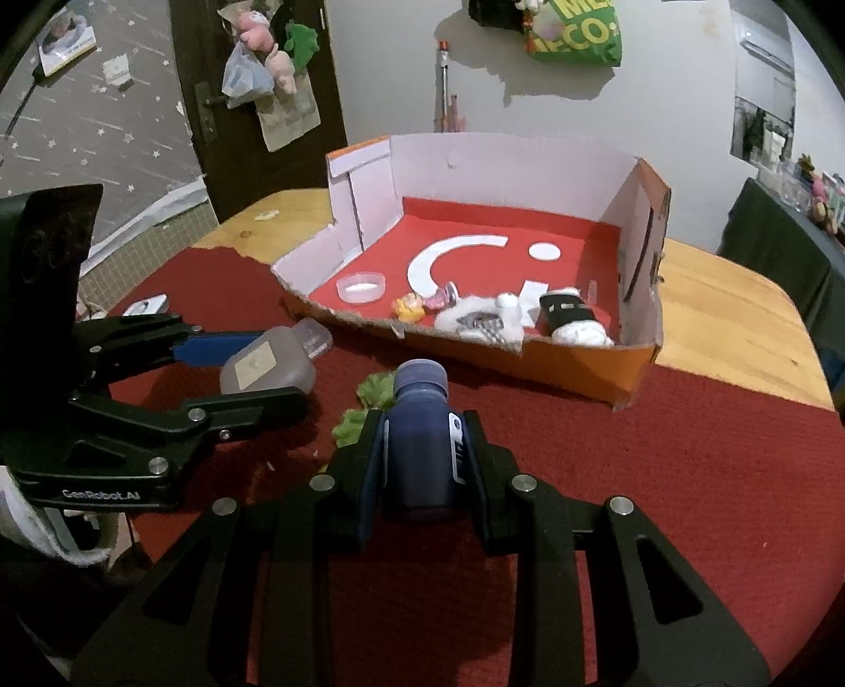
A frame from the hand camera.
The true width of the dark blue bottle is 2.6 cm.
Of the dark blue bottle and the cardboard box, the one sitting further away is the cardboard box.
